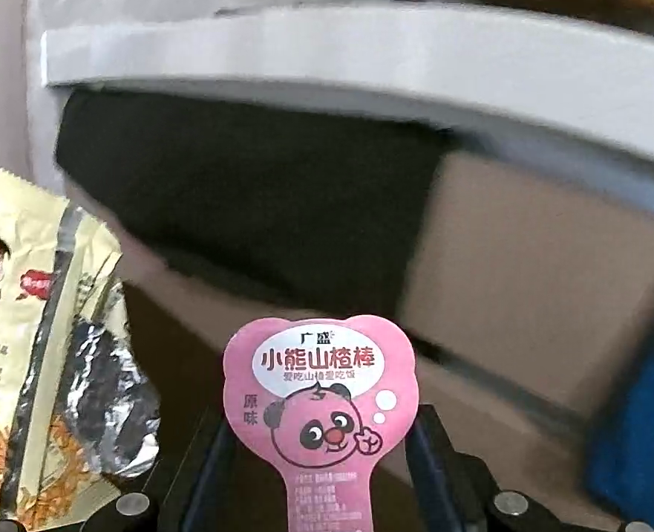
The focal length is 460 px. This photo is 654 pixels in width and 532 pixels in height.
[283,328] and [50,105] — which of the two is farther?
[50,105]

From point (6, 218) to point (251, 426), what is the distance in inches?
5.08

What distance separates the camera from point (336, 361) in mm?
108

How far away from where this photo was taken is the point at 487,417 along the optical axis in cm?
29.2

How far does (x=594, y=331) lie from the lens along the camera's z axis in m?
0.228

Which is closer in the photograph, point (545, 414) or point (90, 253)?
point (90, 253)

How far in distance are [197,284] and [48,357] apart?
0.357 m

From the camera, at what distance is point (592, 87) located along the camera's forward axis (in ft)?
0.574

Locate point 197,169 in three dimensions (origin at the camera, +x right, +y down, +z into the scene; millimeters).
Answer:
(-121, -91, 411)

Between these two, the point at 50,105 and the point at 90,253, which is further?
the point at 50,105

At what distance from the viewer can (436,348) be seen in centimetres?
33.6

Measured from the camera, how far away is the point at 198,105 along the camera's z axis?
410 millimetres

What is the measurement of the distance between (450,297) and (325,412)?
207 mm

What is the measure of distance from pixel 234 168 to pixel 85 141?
1.165ft

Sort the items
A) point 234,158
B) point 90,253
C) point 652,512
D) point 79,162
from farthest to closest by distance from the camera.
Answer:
point 79,162 → point 234,158 → point 652,512 → point 90,253

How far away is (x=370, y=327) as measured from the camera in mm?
113

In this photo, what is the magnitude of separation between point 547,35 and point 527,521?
20.6cm

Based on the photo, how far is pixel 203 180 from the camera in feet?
1.339

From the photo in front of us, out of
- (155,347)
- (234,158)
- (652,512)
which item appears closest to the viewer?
(652,512)

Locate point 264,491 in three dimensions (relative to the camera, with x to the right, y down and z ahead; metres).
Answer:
(-0.050, 0.181, 0.335)

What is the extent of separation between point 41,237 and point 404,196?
20.9cm

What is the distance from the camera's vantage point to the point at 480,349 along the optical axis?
285mm

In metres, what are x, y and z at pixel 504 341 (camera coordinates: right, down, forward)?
(0.112, 0.046, 0.271)
